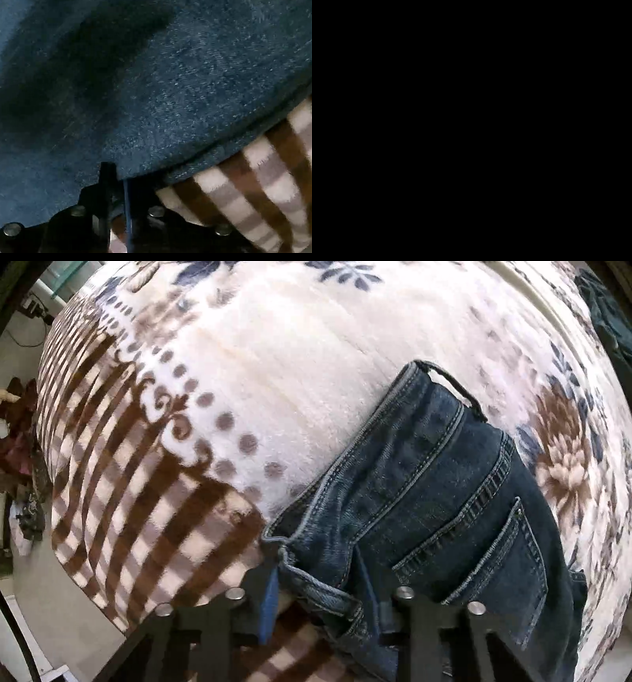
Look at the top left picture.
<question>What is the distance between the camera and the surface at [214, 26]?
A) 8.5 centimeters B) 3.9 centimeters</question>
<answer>A)</answer>
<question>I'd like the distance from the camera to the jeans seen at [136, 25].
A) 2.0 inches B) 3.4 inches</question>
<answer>B)</answer>
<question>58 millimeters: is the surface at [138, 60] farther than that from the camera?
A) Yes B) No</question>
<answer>A)</answer>
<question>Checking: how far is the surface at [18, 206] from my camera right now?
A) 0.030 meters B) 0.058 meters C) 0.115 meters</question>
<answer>C)</answer>
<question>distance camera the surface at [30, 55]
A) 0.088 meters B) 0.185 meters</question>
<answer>A)</answer>
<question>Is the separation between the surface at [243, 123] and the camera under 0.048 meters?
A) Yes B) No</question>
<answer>B)</answer>
